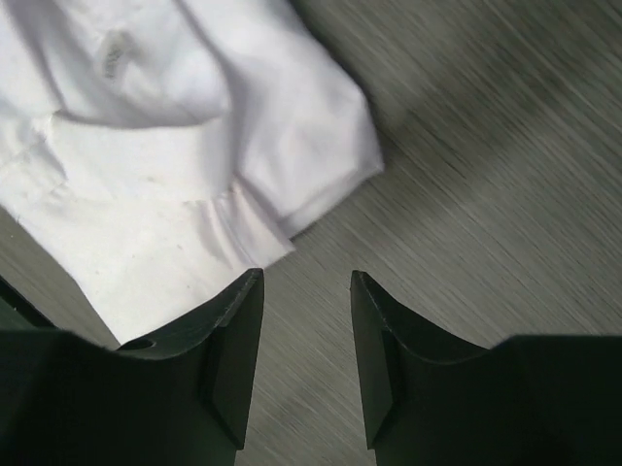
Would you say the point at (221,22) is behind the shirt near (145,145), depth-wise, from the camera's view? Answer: No.
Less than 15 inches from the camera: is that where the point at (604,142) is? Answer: Yes.
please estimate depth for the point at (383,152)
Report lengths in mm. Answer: About 193 millimetres.
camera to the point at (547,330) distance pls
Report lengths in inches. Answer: About 7.9 inches.
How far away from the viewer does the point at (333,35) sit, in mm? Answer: About 178 millimetres.
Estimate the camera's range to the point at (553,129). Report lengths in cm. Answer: About 16.5 centimetres.
